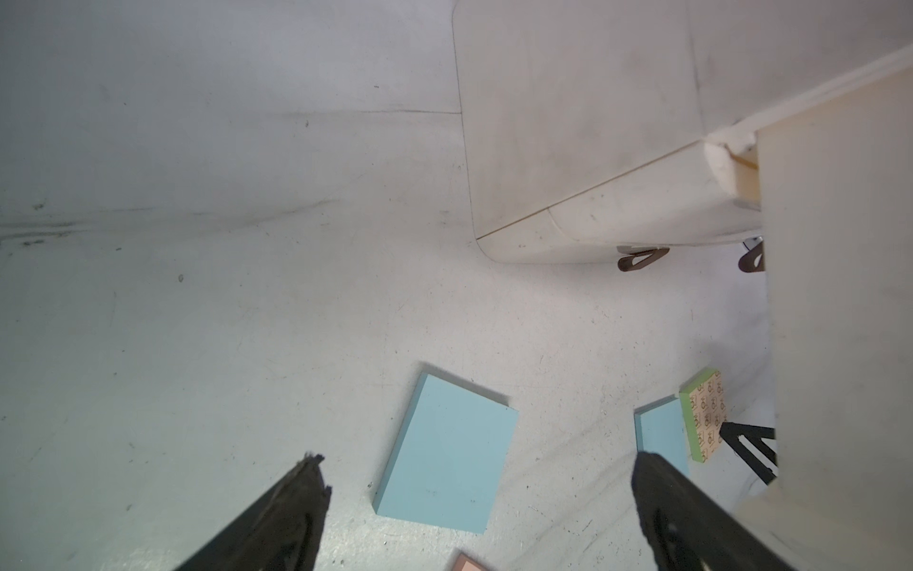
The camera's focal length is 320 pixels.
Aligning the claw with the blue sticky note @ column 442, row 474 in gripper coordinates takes 1.8 centimeters to the left and 10.2 centimeters down.
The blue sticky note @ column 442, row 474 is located 12.4 centimeters from the end effector's fingertips.
